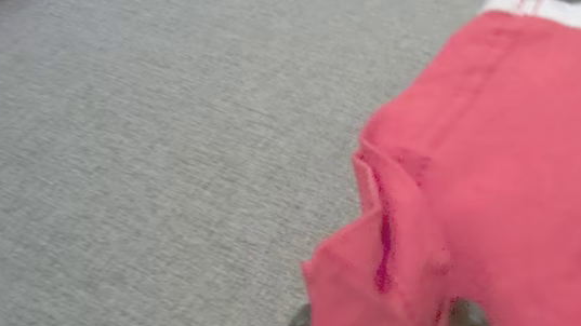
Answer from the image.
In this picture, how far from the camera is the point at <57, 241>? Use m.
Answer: In this image, the depth of the point at <57, 241> is roughly 0.168 m.
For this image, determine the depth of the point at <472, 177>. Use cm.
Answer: The range from the camera to the point at <472, 177> is 13.9 cm.
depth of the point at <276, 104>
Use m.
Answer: The point at <276, 104> is at a depth of 0.202 m.
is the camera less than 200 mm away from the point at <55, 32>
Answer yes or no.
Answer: No
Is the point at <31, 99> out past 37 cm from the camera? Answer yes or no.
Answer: No
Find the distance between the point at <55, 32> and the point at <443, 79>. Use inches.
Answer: The 3D distance between the point at <55, 32> and the point at <443, 79> comes to 6.8 in.
